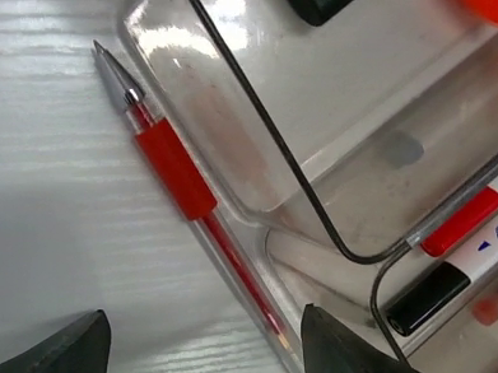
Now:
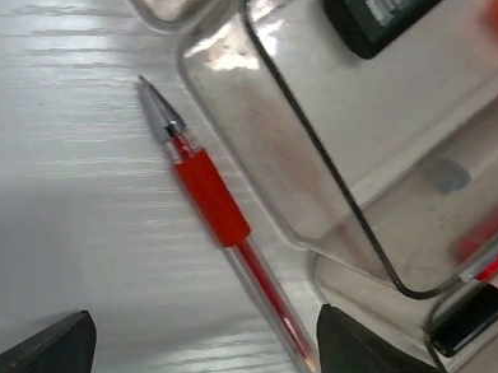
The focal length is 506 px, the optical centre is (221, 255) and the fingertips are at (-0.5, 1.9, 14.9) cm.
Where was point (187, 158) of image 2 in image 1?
[148, 128]
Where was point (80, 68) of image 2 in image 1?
[32, 35]
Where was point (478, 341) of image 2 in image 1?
[435, 320]
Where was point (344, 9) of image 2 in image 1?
out of view
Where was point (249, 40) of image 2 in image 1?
[187, 1]
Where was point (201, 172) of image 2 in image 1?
[163, 143]
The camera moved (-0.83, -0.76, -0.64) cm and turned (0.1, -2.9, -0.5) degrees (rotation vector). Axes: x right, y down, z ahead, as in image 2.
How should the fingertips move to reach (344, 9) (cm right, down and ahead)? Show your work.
Same point in image 1: out of view, so can't triangulate
Estimated depth ≈ 14.5 cm
Right of the camera = (x - centre x) · depth / focal length = (344 - 221) · 14.5 / 506 = 3.5 cm
Down from the camera = (y - centre y) · depth / focal length = (9 - 255) · 14.5 / 506 = -7.0 cm
Offset = (right, down, depth) - fingertips = (3.5, -7.0, 14.5) - (-0.5, 1.9, 14.9) = (4.0, -8.9, -0.4) cm
If I closed now, would that point be between the fingertips? no
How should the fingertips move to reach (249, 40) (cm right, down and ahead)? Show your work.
Same point in image 1: (187, 1)
Lens distortion: small
Corrected for the turn = (187, 1) rotated by (-0.1, 2.9, 0.5) degrees = (215, 2)
Shift in y = 2 - 40 = -38 px
Pixels from centre = 2 - 255 = -253 px
Depth = (focal length · move down - pixels from centre · move ahead) / shift = (506 · (-0.76) - (-253) · (-0.64)) / (-38) = (-384.56 - 161.92) / (-38) = -546.48 / (-38) = 14.4 cm
Right of the camera = (x - centre x) · depth / focal length = (249 - 221) · 14.4 / 506 = 0.8 cm
Down from the camera = (y - centre y) · depth / focal length = (40 - 255) · 14.4 / 506 = -6.1 cm
Offset = (right, down, depth) - fingertips = (0.8, -6.1, 14.4) - (-0.5, 1.9, 14.9) = (1.3, -8.0, -0.5) cm
If I closed now, would that point be between the fingertips? no
